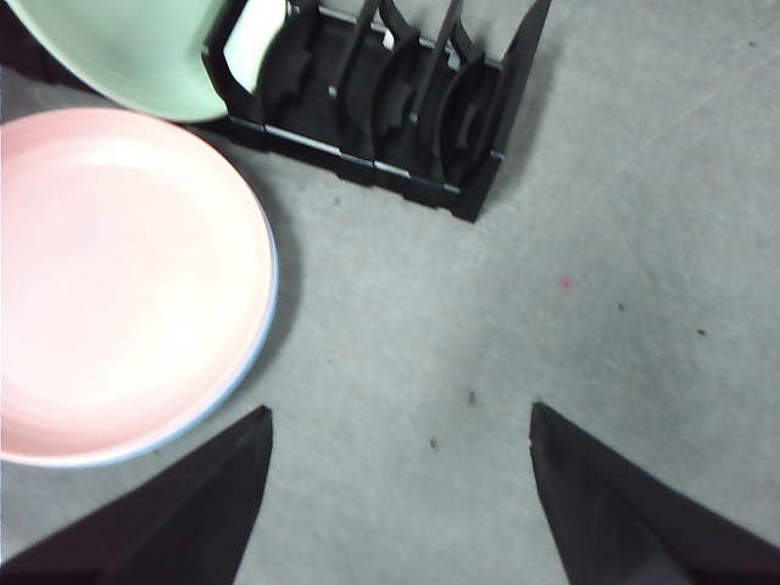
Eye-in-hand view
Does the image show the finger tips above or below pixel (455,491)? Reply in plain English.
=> The finger tips appear above pixel (455,491) in the image.
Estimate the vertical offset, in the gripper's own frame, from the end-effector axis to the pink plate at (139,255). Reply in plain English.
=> Move 3.0cm down.
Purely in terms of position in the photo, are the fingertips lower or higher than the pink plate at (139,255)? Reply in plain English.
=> The fingertips are lower in the photo.
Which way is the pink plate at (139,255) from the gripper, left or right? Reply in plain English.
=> Left, that's it.
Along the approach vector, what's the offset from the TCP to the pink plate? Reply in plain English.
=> Around 21.9cm to go.
